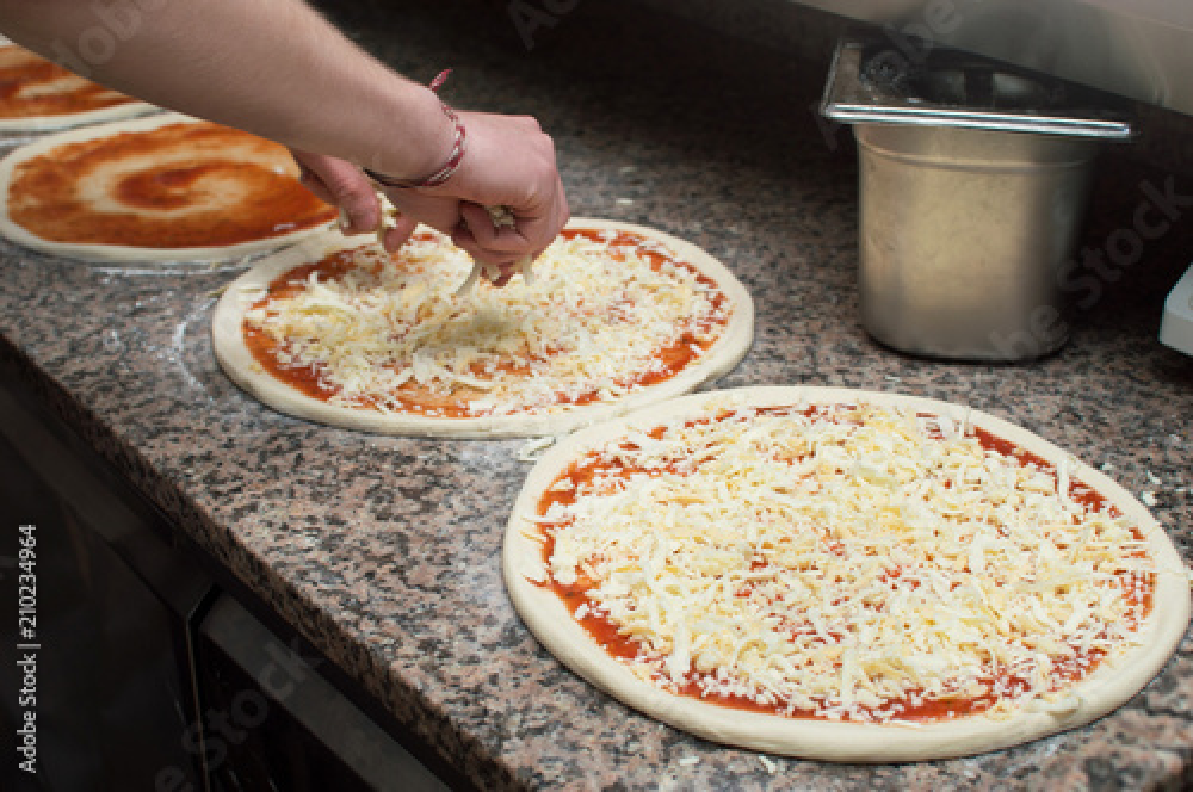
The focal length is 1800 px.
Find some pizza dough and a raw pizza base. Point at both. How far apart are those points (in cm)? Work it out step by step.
Pizza dough: at (485, 335), depth ≈ 106.9 cm
Raw pizza base: at (490, 423), depth ≈ 98.7 cm
Gap across the image ≈ 5.2 cm
Depth gap = 106.9 − 98.7 = 8.2 cm
Total distance = √(gap across the image² + depth gap²) = √(5.2² + 8.2²) = 9.7 cm
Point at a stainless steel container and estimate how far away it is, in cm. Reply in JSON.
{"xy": [965, 201], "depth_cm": 97.0}
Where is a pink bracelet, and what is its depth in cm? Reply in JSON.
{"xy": [449, 161], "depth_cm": 95.2}
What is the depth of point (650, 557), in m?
0.875
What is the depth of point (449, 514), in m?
0.937
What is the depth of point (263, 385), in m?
1.024
